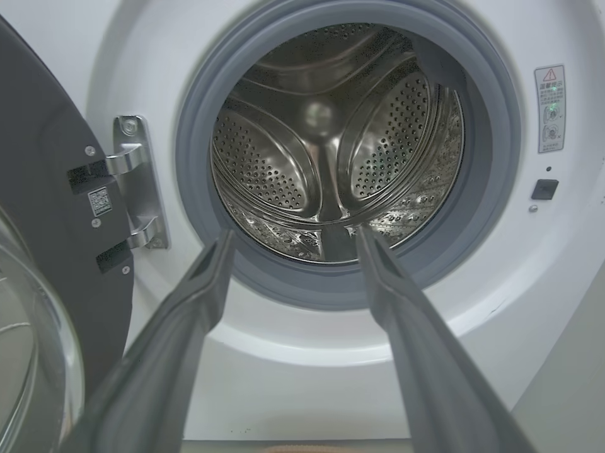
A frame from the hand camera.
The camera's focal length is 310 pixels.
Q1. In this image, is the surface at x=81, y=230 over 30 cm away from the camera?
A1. No

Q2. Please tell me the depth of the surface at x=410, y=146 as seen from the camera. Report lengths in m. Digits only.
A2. 0.695

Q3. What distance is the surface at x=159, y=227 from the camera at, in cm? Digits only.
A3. 33.3

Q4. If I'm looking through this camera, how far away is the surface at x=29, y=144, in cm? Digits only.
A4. 19.3

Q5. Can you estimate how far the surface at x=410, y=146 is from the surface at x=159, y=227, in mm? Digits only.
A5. 565

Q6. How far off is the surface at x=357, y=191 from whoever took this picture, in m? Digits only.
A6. 0.743

